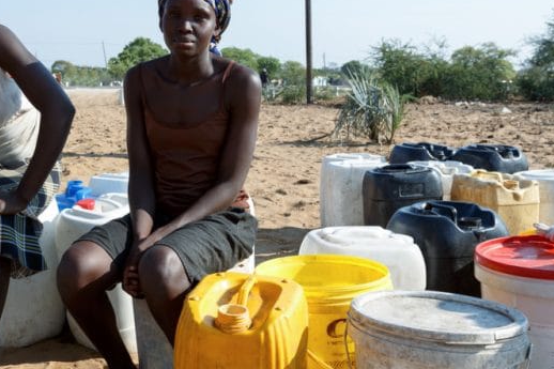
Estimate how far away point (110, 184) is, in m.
3.30
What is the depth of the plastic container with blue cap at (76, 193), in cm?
318.8
